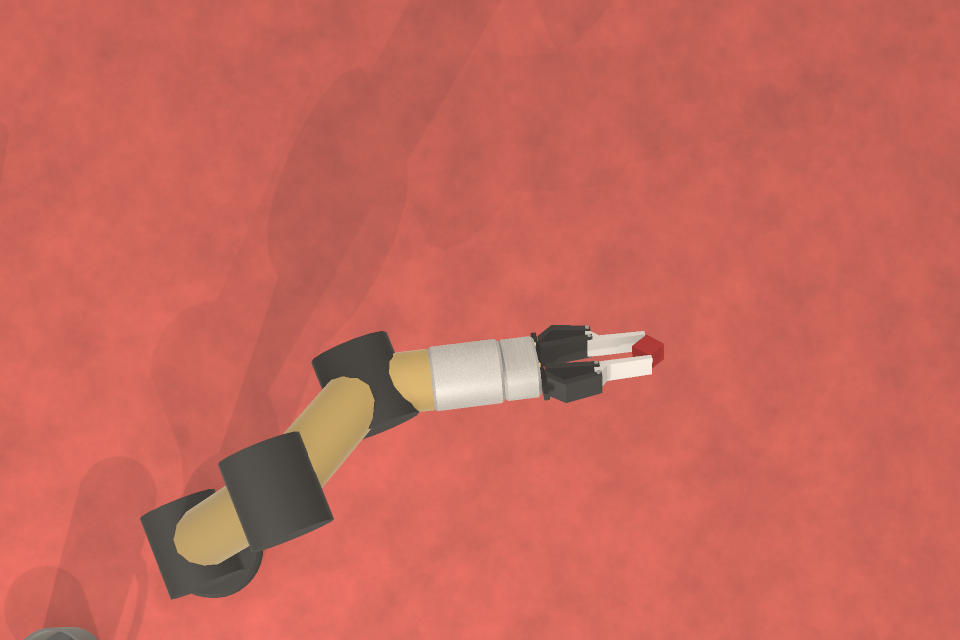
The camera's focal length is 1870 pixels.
The block at (649, 349) is how far from pixel (335, 338) (m)? Answer in JSON. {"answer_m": 0.44}
Pixel (786, 590) and pixel (314, 447): distance (m)? Answer in JSON. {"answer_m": 0.66}
Find the distance between the block at (649, 349) and the camera. In m, please. Answer in JSON. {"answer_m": 1.99}
Report the depth value at pixel (314, 447). In m, please. Answer in JSON. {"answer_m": 1.86}
Estimate the distance from the camera to pixel (201, 595). In m, please. Answer in JSON. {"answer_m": 2.17}
Find the depth of pixel (335, 338). In m, please. Answer in JSON. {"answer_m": 2.25}
What depth does the camera see pixel (84, 483) at (m)? Answer in JSON. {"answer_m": 2.22}
distance camera pixel (786, 590)
In m, please. Answer in JSON. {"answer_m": 2.20}
